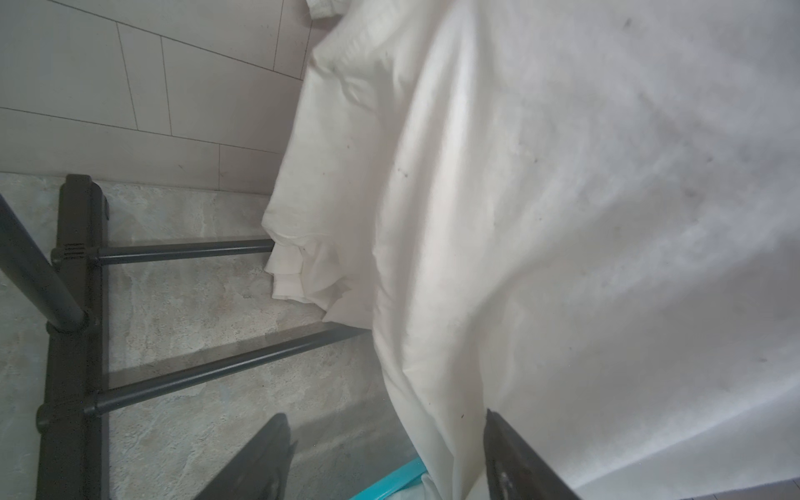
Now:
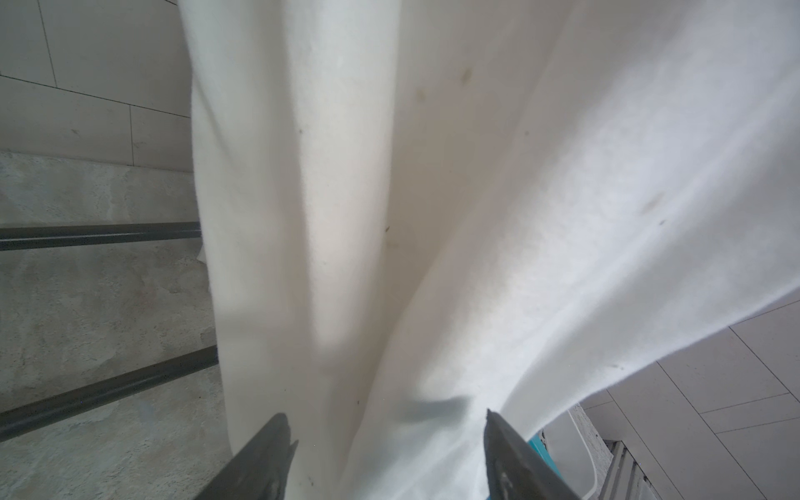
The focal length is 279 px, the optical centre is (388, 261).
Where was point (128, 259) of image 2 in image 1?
[214, 269]
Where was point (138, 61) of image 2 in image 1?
[228, 110]
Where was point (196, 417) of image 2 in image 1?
[259, 401]
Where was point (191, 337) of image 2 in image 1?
[257, 336]
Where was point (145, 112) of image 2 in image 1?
[230, 148]
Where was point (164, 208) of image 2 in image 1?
[241, 226]
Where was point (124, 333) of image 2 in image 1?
[211, 329]
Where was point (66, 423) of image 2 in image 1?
[171, 394]
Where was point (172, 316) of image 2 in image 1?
[245, 317]
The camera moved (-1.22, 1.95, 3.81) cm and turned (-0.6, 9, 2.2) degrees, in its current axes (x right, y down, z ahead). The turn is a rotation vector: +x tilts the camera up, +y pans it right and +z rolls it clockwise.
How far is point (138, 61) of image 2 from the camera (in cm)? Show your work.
In image 1: (228, 110)
Lens distortion: small, but non-square pixels can throw off triangulation
Depth: about 33.8 cm
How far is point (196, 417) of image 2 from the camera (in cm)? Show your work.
In image 1: (259, 401)
Lens distortion: small, but non-square pixels can throw off triangulation
Depth: about 26.8 cm
